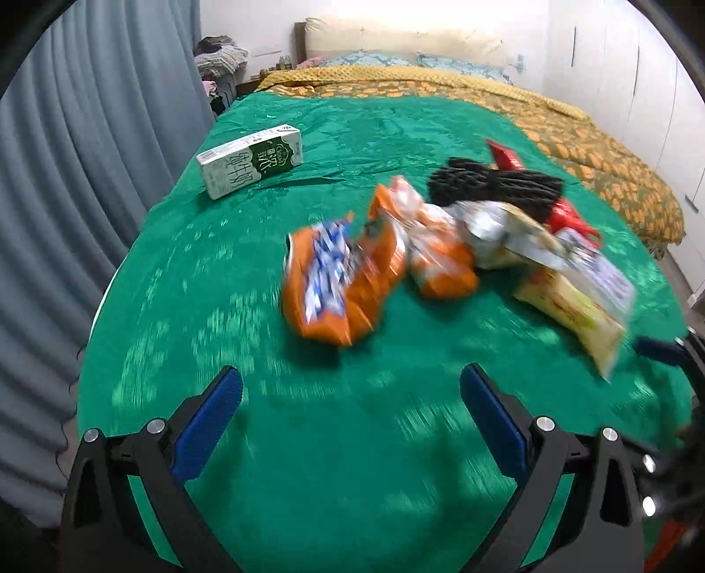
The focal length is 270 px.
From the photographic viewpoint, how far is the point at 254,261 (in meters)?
0.20

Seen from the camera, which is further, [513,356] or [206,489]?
[513,356]

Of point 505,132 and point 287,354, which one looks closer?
point 287,354

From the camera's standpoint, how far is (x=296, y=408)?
0.438ft

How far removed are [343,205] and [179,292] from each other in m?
0.17

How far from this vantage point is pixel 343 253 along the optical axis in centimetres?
15.2

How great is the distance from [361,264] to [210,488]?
15.3 centimetres

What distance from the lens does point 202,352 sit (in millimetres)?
155

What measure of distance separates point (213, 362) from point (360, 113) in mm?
510

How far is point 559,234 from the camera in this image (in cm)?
17.1

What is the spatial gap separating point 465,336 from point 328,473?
0.366ft

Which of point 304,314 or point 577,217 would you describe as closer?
point 304,314

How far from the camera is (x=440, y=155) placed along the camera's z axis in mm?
323

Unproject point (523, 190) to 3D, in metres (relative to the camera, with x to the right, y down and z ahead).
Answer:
(0.134, -0.082, 0.169)

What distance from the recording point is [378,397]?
0.14m

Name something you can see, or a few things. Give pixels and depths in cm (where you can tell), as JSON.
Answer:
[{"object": "orange snack bag", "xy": [328, 282], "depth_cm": 14.2}, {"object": "yellow wrapper", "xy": [573, 309], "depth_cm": 13.4}, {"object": "yellow patterned cover", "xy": [595, 150]}, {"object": "green-white milk carton", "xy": [251, 161], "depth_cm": 25.9}]

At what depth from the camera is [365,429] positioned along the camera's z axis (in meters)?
0.12

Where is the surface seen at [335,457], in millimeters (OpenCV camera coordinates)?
(-8, 80, 116)
